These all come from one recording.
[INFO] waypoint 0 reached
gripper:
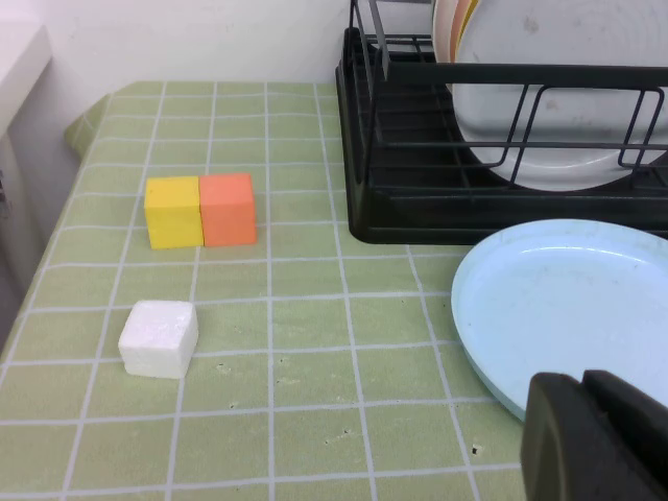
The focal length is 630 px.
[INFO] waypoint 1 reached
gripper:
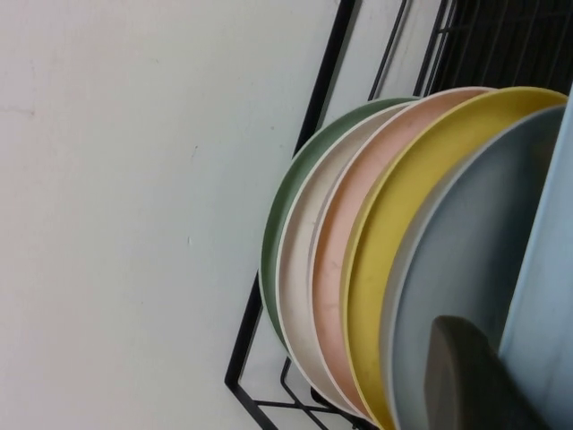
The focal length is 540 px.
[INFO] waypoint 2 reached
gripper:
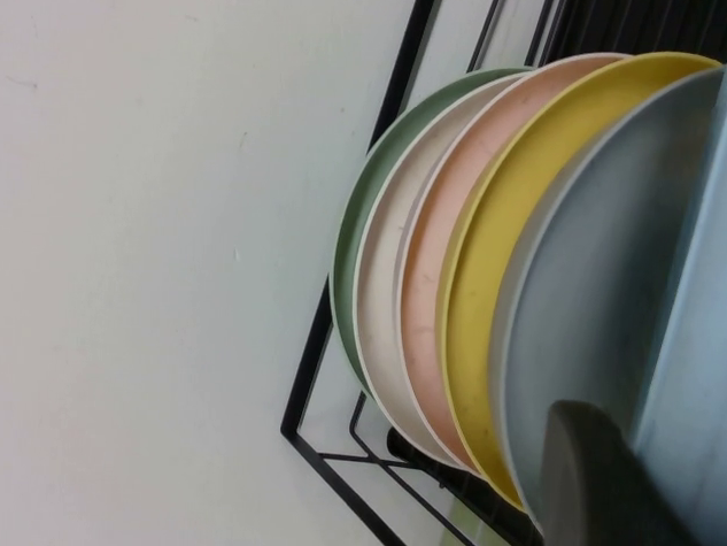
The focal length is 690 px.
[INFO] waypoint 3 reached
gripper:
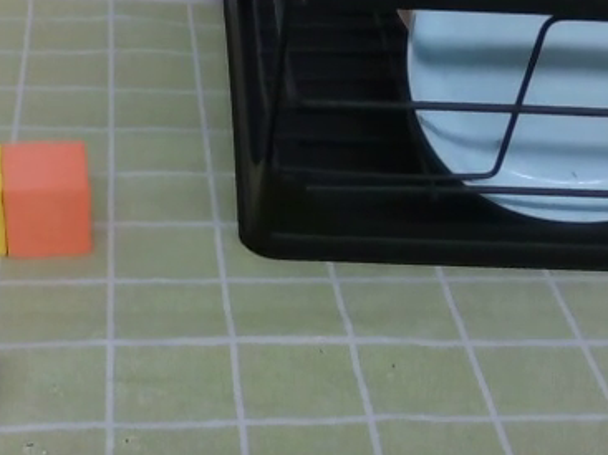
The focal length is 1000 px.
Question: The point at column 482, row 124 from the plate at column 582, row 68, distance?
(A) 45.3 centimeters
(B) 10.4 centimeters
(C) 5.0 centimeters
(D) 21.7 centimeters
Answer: C

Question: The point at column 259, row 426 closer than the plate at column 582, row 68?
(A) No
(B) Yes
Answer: B

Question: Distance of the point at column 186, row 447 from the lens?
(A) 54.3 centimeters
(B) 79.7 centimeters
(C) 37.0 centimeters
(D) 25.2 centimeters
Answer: C

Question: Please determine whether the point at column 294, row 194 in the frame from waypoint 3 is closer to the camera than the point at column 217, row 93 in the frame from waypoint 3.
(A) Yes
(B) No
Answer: A

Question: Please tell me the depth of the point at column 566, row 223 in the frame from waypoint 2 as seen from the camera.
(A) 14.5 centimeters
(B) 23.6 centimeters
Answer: B

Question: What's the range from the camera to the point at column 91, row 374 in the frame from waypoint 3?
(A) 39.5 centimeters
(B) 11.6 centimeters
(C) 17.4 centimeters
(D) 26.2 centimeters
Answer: A

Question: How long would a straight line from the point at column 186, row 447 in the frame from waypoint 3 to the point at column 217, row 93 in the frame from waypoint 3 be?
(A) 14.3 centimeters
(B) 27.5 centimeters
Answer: B

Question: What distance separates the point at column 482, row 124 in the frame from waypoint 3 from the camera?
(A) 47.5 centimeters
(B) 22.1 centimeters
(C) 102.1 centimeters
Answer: A

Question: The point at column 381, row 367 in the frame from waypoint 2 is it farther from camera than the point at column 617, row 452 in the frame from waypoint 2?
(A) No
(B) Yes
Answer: B

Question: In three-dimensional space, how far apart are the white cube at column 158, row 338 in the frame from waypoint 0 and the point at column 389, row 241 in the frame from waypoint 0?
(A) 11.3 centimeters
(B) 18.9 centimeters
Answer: B

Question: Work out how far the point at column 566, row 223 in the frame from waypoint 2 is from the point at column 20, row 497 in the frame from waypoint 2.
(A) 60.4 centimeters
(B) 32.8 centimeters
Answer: B

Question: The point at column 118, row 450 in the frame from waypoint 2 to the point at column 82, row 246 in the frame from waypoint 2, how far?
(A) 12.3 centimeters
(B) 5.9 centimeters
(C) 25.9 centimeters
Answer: A

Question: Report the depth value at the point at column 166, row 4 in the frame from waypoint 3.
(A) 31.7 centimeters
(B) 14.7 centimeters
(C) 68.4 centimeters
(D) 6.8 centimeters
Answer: C

